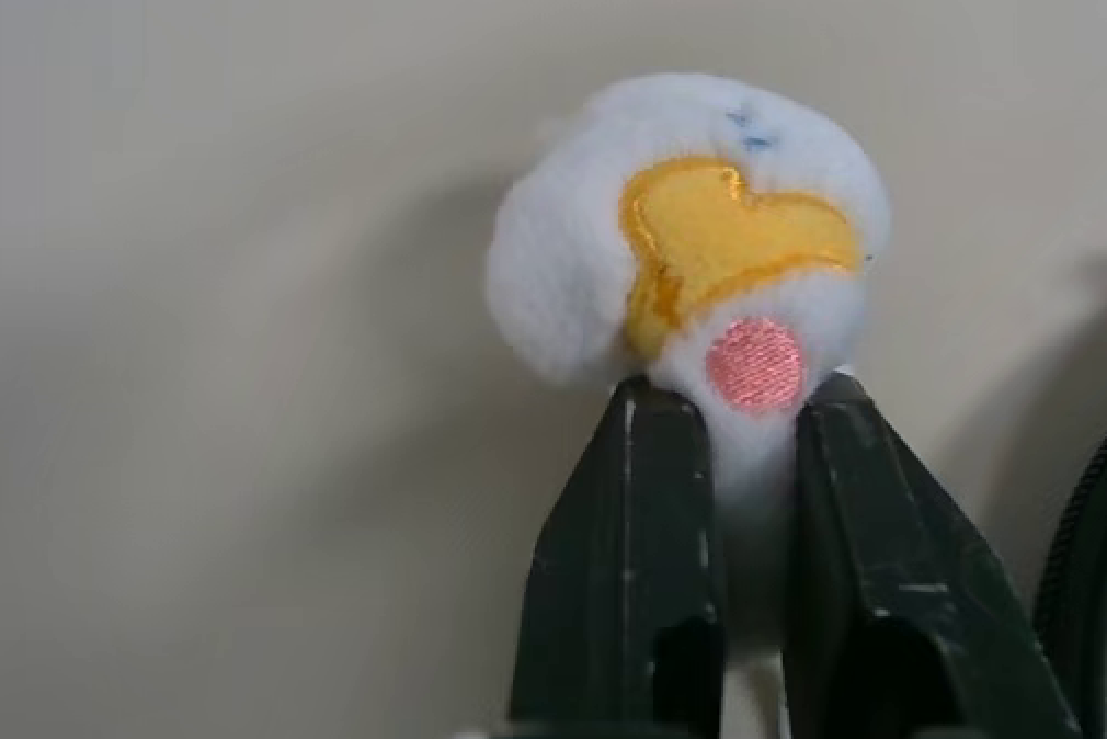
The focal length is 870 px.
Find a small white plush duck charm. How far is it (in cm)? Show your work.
Position in the image: (689, 244)
Edge pixels: (487, 295), (817, 386)
Size in the image = √((817 − 487)² + (386 − 295)²) = 342 px
Physical size ≈ 3.5 cm
Depth = focal length × physical size ÷ size in the image = 870 × 3.5 ÷ 342 = 8.9 cm
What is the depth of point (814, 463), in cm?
7.4
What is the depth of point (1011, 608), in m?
0.07
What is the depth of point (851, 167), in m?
0.09
